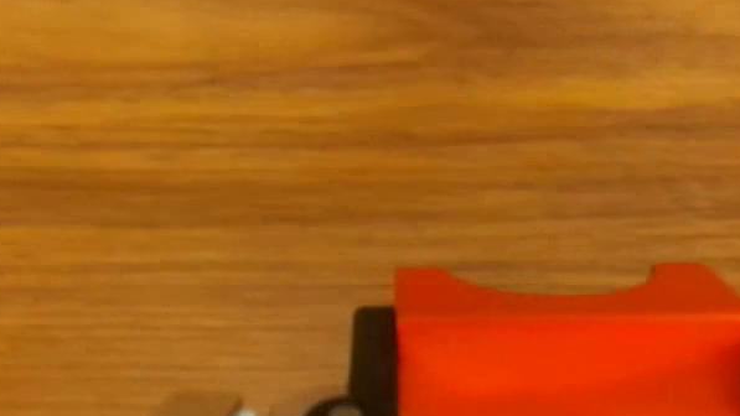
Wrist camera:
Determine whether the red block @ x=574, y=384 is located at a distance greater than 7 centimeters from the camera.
Yes.
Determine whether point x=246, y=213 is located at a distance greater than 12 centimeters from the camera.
Yes.
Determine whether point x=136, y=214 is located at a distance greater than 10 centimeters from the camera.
Yes.
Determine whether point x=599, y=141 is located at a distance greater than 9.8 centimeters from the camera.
Yes.
